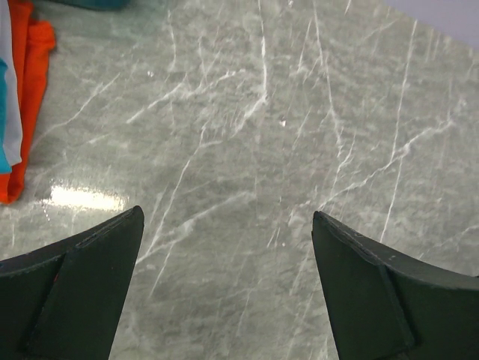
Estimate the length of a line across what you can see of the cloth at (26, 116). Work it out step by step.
Actual span ≈ 17.1 cm
Edge pixels: (23, 188), (32, 19)
Span in pixels = √((32 - 23)² + (188 - 19)²) = 169 px
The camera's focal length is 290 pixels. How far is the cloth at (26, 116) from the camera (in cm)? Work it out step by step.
Depth = focal length · actual span / span in pixels = 290 · 17.1 / 169 = 29.3 cm
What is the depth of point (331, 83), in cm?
44.0
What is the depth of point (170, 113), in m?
0.338
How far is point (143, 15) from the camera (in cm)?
34.8
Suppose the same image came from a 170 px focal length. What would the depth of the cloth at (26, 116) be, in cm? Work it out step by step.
Depth = focal length · actual span / span in pixels = 170 · 17.1 / 169 = 17.2 cm
